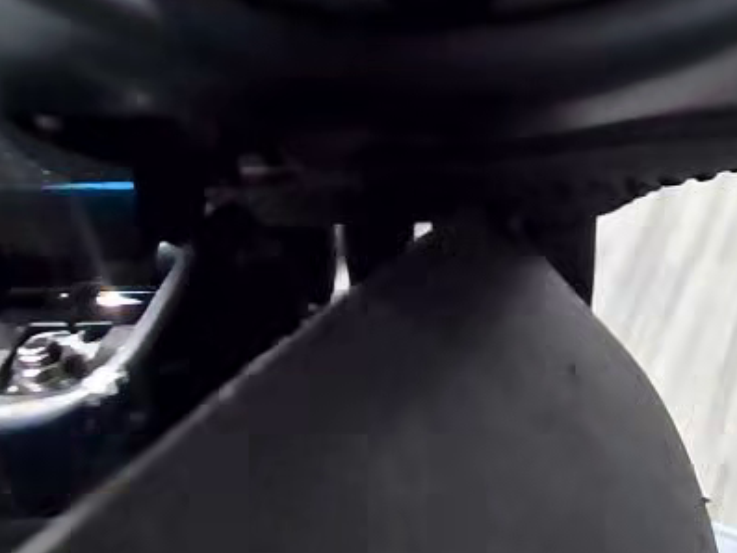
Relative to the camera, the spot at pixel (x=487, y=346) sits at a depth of 2.7 inches.
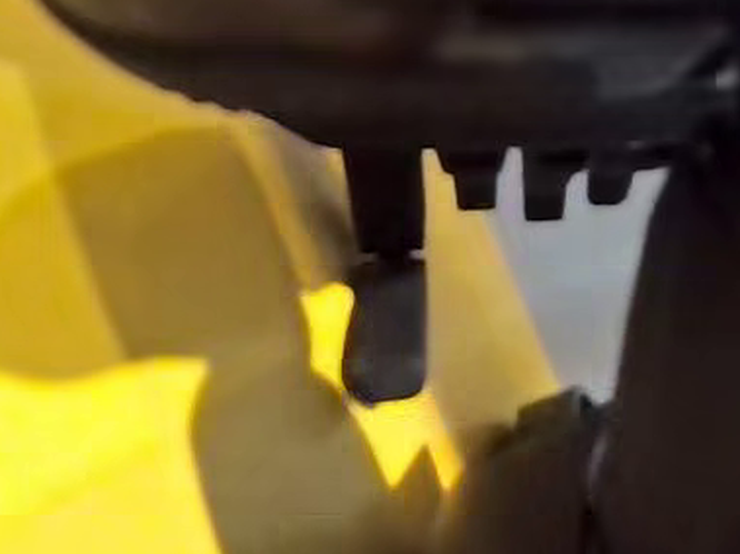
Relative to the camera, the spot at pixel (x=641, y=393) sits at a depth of 2.2 inches.
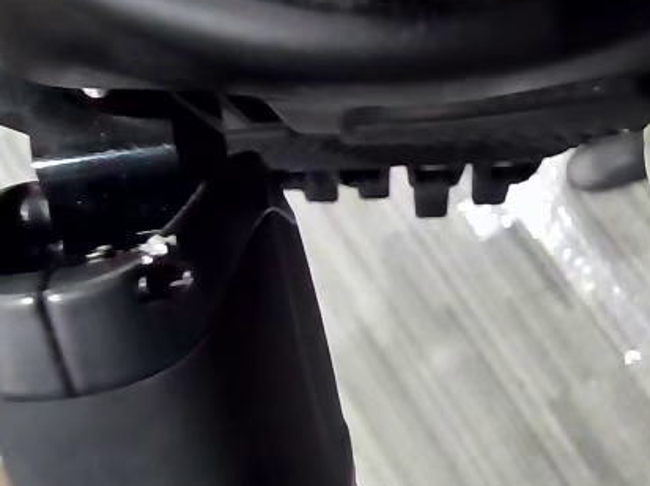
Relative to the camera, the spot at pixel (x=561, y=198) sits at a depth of 22.9 inches.
